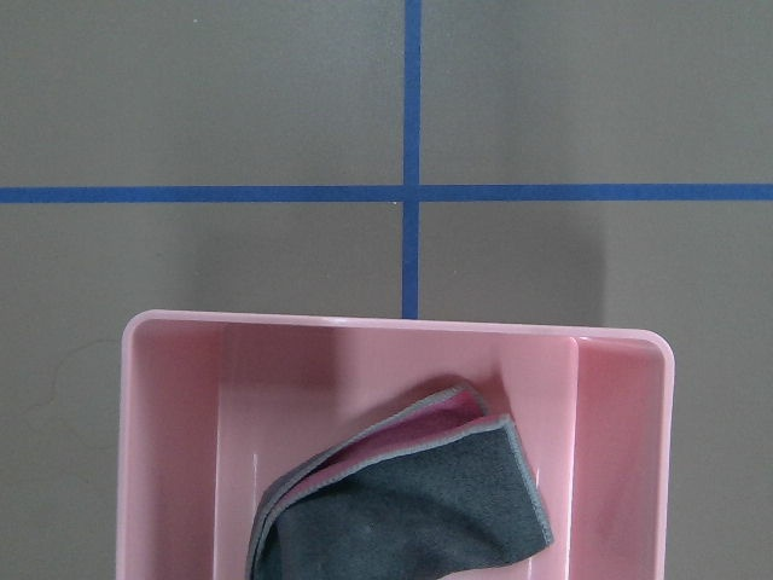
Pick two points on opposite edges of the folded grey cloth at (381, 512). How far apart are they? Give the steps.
True size ~ 18.0 cm
Opposite edges: (248, 561), (526, 459)
Size in pixels = sqrt((526 - 248)**2 + (561 - 459)**2) = 296 px
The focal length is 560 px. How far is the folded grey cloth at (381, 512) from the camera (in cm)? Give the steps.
Depth = focal length * true size / size in pixels = 560 * 18.0 / 296 = 34.1 cm
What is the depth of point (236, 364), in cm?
35.5
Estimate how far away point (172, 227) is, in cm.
35.8
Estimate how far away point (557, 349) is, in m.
0.35
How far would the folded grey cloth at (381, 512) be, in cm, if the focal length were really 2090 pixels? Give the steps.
Depth = focal length * true size / size in pixels = 2090 * 18.0 / 296 = 127.1 cm
